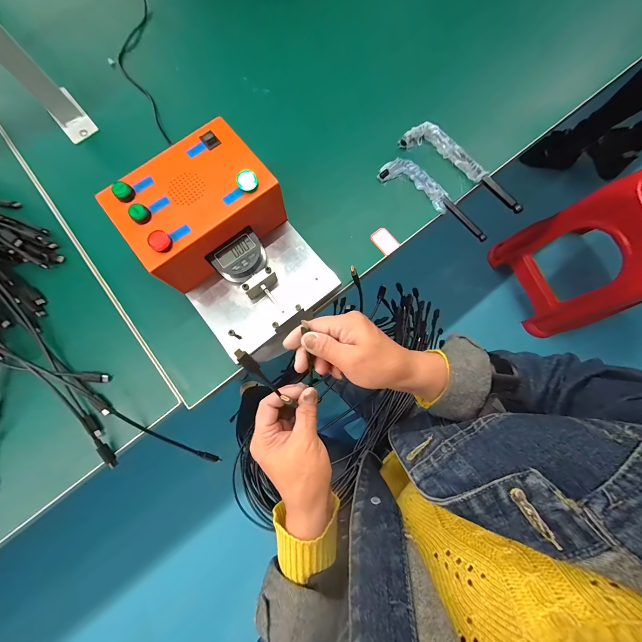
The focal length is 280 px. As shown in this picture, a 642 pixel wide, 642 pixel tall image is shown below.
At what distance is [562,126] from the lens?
3.845ft

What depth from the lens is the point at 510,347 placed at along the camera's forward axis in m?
1.29

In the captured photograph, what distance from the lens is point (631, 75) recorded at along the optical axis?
0.92m

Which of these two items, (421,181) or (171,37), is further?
(171,37)

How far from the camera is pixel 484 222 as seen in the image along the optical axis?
3.751ft

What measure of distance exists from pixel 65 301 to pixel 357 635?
43.4 cm

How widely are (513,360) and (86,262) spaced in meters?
0.52

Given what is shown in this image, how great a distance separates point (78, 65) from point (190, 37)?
179 mm

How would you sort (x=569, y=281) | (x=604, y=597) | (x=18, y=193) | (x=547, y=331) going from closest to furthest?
1. (x=604, y=597)
2. (x=18, y=193)
3. (x=547, y=331)
4. (x=569, y=281)

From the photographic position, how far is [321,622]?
0.741 ft

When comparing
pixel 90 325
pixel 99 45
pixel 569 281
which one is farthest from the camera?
pixel 569 281

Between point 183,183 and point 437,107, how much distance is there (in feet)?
2.79

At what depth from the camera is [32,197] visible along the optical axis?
375mm

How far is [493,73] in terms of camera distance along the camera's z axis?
2.262 feet

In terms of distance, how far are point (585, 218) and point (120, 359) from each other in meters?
1.17

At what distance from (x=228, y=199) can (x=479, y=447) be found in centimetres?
30.4

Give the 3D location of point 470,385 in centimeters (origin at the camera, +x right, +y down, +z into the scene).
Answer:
(14.0, 6.1, 26.0)

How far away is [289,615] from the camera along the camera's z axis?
0.23 metres

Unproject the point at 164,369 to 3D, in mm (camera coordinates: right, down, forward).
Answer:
(-183, 57, 324)

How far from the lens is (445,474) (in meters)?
0.21

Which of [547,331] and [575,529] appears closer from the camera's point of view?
[575,529]

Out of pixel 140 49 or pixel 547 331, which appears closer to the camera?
pixel 140 49

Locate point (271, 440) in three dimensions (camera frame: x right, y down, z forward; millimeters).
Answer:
(-44, 106, 246)
